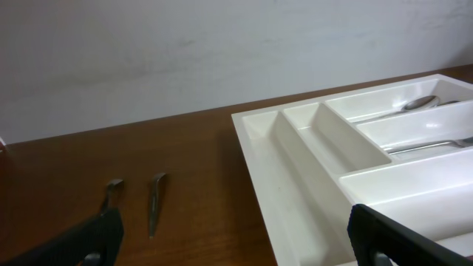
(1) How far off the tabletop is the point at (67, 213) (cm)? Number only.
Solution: 0.0
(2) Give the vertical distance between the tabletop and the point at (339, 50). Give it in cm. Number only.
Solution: 8.4
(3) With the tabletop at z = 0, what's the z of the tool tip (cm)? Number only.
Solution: 16.7
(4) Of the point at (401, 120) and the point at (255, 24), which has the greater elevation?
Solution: point at (255, 24)
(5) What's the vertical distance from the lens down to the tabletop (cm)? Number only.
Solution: 24.4
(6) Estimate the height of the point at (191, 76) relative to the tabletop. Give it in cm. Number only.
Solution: 8.6
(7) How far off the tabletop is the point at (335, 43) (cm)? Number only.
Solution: 10.3
